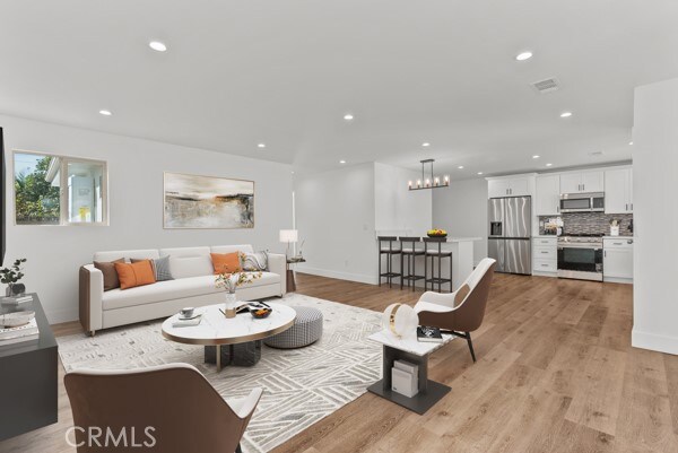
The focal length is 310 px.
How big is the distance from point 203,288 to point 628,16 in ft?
16.1

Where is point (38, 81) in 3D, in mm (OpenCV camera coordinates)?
(-2807, -1353, 2922)

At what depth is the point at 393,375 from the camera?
235 cm

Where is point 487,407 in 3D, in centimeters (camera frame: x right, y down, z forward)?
(103, 126, 217)

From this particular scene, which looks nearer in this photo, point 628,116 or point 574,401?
point 574,401

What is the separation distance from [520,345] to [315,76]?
3399mm

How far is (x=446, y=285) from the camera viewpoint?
6.26 m

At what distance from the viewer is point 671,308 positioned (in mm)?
3070

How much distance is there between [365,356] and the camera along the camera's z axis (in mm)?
2994

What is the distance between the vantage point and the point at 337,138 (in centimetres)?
490

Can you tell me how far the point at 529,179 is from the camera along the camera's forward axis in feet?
25.0

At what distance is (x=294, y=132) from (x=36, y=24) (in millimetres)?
2829

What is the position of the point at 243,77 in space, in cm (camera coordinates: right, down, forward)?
(-88, -138, 289)

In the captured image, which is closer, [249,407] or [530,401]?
[249,407]

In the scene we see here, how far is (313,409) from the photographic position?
2.15 meters

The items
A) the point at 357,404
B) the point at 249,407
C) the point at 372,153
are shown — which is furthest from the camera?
the point at 372,153

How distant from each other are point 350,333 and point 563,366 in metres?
2.03

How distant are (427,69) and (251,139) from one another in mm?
3056

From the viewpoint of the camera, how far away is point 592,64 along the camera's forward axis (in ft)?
8.85

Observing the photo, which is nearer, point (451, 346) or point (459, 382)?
point (459, 382)

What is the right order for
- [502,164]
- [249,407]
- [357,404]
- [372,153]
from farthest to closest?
[502,164] > [372,153] > [357,404] > [249,407]

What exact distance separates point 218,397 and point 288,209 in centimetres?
579

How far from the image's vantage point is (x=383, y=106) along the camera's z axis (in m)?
3.62
